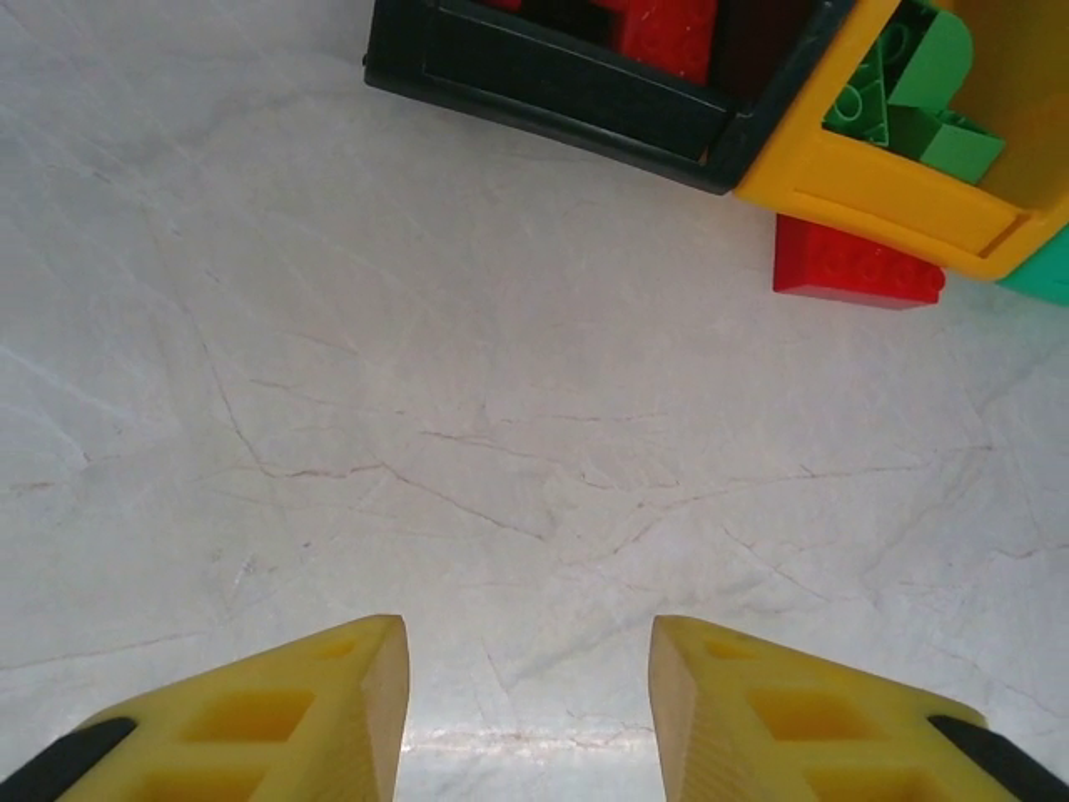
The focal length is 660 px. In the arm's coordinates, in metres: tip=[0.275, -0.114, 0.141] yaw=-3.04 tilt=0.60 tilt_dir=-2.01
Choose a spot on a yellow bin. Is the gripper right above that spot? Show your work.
Yellow bin: pixel (822, 176)
Where the gripper would land: (398, 534)
Offset right in the picture ≈ 0.130 m
Offset up in the picture ≈ 0.115 m
Picture right, in the arm's axes = (cos(yaw), sin(yaw)) = (cos(-3.04), sin(-3.04)) = (-0.995, -0.101)
Picture up, in the arm's axes = (-sin(yaw), cos(yaw)) = (0.101, -0.995)
Move = offset right · picture right + offset up · picture up = 0.130 · (-0.995, -0.101) + 0.115 · (0.101, -0.995) = (-0.118, -0.128) m
New position = tip + move = (0.275, -0.114) + (-0.118, -0.128) = (0.157, -0.242) m
Distance to move = √((-0.118)² + (-0.128)²) = 0.174 m
Lined up (within 0.02 m)? 0.174 ≥ 0.02, so no
